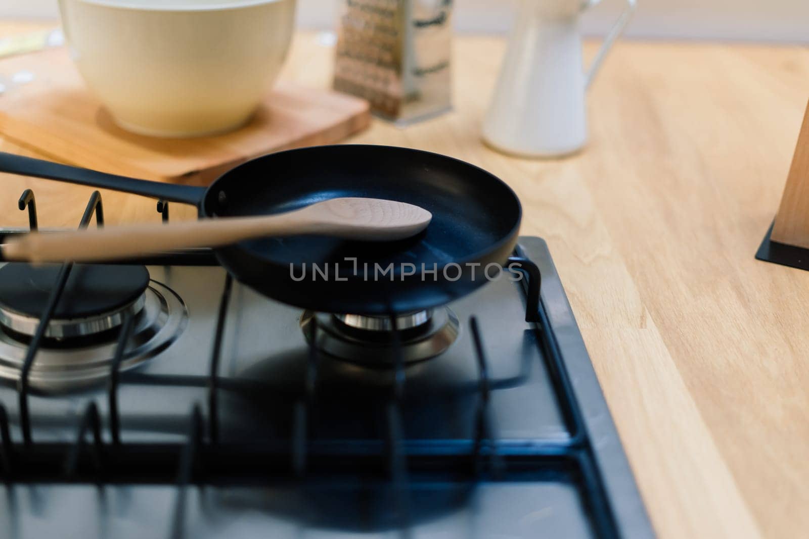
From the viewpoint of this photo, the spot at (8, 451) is 60.2 centimetres away.
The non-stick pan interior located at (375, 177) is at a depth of 78.9 centimetres.
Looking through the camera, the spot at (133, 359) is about 67.8 centimetres away.
